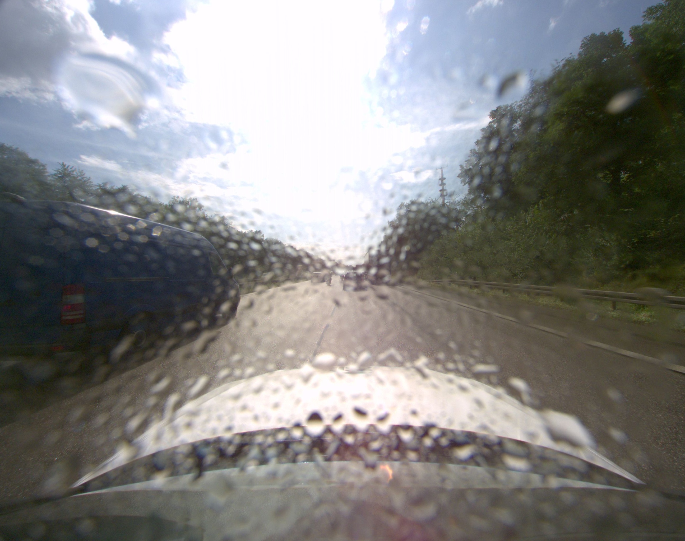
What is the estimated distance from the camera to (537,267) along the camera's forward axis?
1545 cm

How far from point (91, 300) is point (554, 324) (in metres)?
9.94

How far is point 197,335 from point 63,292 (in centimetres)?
310

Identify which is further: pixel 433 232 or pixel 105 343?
pixel 433 232

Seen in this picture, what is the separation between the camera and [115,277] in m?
4.29

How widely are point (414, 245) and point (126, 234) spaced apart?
161 ft

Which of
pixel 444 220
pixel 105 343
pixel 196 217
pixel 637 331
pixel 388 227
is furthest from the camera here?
pixel 388 227

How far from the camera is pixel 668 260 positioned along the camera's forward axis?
10.0m

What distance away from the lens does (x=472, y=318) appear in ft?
25.6

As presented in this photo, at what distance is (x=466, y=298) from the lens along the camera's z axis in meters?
13.2

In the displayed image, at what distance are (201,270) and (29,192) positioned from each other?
11.2 feet

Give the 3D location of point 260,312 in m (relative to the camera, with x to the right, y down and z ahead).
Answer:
(-3.29, 1.65, 9.74)

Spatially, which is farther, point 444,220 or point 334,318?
point 444,220

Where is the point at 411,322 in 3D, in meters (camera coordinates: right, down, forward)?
(1.84, 1.54, 7.42)

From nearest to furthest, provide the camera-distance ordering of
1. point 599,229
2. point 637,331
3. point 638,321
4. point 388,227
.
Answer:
point 637,331, point 638,321, point 599,229, point 388,227

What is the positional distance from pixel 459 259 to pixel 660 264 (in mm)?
14145

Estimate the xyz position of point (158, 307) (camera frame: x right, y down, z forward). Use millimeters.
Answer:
(-3799, 773, 5157)

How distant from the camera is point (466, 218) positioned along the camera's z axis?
163 ft

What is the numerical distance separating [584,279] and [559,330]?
9.20m

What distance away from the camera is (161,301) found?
520 centimetres

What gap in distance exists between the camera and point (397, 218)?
65.5m

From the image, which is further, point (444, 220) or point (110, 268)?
point (444, 220)

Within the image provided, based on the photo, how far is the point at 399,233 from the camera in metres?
61.1
